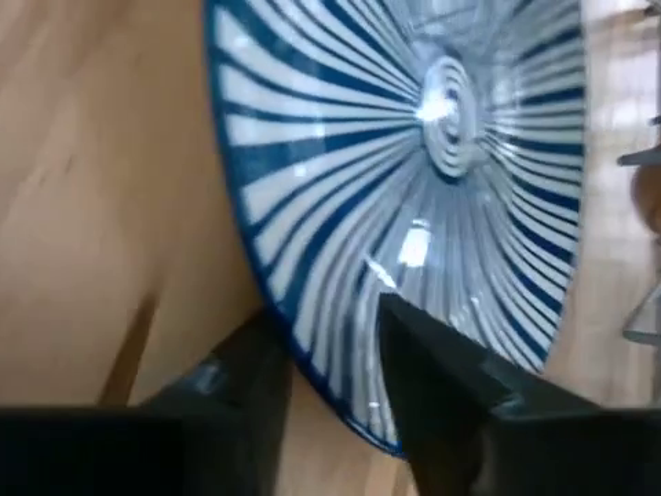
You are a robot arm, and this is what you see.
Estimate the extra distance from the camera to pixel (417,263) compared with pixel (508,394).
~6.3 cm.

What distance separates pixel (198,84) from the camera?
~8.5 cm.

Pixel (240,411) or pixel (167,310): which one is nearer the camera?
Pixel (240,411).

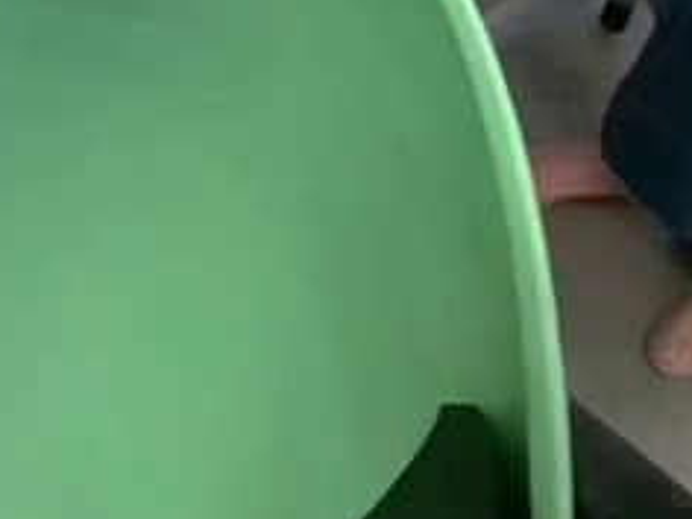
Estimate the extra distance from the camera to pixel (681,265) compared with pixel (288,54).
~92.7 cm.

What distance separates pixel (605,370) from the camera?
~98.6 cm.

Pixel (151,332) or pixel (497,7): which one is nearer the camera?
Pixel (151,332).

